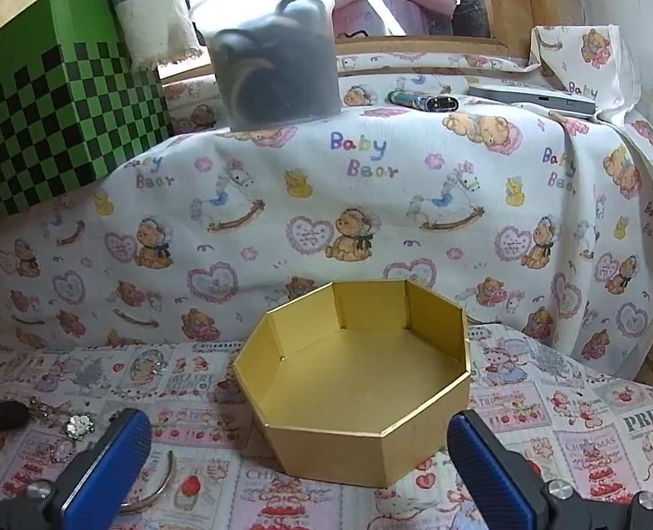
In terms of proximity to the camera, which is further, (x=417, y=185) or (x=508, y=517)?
(x=417, y=185)

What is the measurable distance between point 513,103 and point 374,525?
0.260 metres

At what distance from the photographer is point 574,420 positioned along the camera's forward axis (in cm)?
16.8

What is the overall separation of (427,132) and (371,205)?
0.054m

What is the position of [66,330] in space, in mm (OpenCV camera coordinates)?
(-235, 53, 264)

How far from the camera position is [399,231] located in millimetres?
220

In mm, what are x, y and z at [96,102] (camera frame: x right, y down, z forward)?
(-140, -107, 178)

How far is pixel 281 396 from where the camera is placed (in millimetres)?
204

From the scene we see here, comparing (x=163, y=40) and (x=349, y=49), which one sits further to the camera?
(x=349, y=49)

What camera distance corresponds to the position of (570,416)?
0.170 meters

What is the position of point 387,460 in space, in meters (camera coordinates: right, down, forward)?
(0.026, 0.079, 0.132)

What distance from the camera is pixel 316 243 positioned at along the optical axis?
0.747ft

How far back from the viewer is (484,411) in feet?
0.587

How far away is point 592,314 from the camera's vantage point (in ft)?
0.797

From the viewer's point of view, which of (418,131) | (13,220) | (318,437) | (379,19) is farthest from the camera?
(379,19)

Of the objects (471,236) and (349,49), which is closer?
(471,236)

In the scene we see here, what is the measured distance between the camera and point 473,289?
0.782ft

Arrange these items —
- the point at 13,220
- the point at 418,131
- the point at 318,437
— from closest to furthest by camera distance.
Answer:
the point at 318,437
the point at 418,131
the point at 13,220

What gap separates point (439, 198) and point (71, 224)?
24.8 centimetres

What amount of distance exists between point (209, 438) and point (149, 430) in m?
0.096

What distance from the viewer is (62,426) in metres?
0.188

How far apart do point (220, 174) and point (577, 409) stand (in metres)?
0.264

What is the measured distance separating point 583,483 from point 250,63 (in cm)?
29.5
